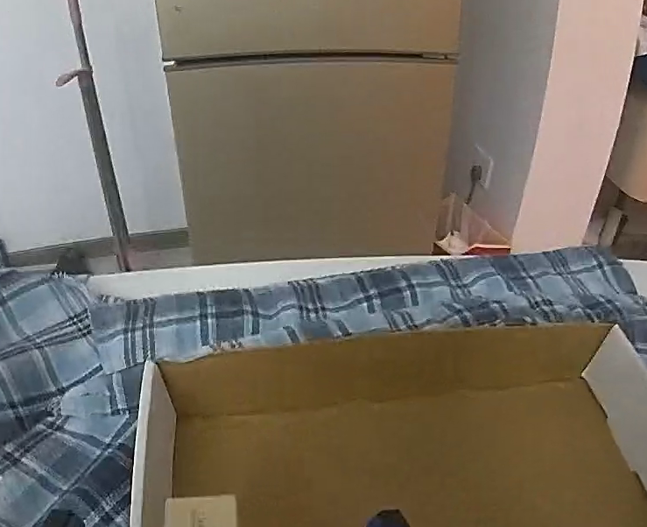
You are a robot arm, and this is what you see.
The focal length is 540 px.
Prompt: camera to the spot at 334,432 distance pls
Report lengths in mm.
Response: It's 236 millimeters away.

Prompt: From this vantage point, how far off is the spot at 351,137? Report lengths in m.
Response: 0.971 meters, roughly.

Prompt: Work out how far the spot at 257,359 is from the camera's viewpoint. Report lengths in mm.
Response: About 224 millimeters from the camera.

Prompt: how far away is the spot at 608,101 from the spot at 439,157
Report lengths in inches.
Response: I get 19.1 inches.

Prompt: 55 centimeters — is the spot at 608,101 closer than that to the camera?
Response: no

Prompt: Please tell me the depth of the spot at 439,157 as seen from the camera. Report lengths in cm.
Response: Roughly 102.7 centimeters from the viewpoint.

